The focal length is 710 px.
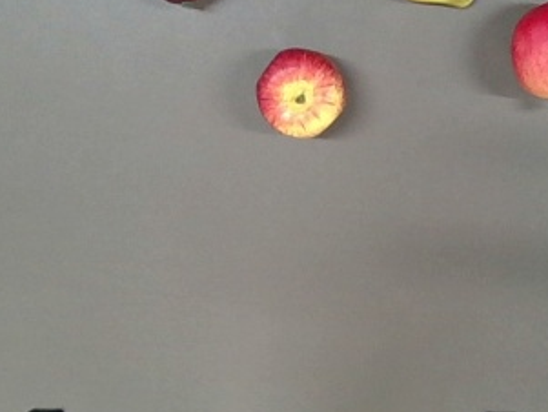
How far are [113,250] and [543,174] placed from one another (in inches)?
15.72

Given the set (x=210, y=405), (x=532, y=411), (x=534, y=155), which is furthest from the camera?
(x=210, y=405)

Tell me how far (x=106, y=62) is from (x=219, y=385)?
12.71 inches

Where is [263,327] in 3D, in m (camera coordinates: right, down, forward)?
(-0.009, 0.115, 0.676)

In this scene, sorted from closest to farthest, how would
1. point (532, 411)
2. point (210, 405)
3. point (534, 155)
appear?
point (534, 155) → point (532, 411) → point (210, 405)

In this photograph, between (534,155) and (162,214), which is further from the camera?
(162,214)

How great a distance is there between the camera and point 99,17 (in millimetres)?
623

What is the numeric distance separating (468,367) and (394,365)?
0.070 metres

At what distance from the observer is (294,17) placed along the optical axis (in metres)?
0.601

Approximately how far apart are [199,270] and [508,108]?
317 mm

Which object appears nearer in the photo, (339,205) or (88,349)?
(339,205)

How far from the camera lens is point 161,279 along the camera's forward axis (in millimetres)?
678

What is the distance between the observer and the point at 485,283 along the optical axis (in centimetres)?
63.6

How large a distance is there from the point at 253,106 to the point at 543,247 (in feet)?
0.944

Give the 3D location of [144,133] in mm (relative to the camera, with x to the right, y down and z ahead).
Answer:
(-116, -65, 645)

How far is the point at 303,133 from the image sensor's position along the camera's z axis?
0.565 metres

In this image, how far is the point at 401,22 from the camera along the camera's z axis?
0.590 meters

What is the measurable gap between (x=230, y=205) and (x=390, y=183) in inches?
5.79

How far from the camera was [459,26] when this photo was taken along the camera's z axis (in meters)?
0.583

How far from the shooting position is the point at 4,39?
63.9 centimetres

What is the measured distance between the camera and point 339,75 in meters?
0.564

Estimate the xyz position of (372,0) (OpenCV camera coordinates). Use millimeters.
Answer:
(84, -174, 589)

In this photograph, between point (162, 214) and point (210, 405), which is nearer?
point (162, 214)
